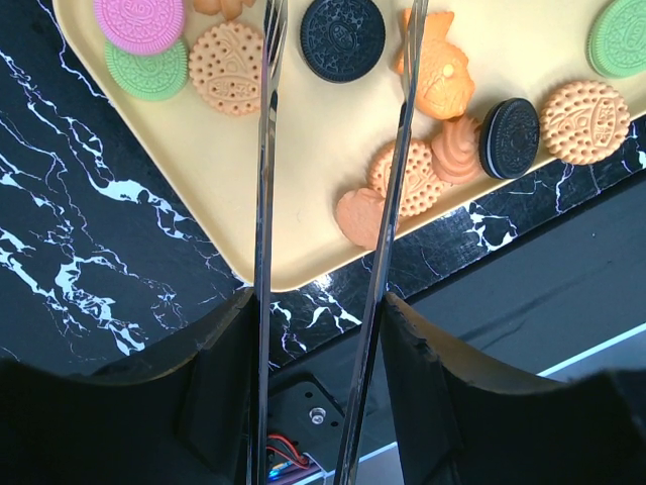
Query: Is the yellow tray seen at (523, 45) right of the gripper or left of it?
Result: Right
Query: Does the direction the gripper faces take it within 3.3 cm of the orange fish-shaped cookie seen at (445, 85)?
Result: No
Query: to reach the black cookie seen at (341, 30) do the jaws go right?
Result: Yes
Query: Looking at the image, how far left or right of the fingertips is the pink cookie seen at (142, 27)? A rough figure will do.
Result: Left by 9 cm
Query: How far does the hand have to reach forward to get level with the black cookie seen at (341, 30)? A rough figure will do.
Result: About 14 cm
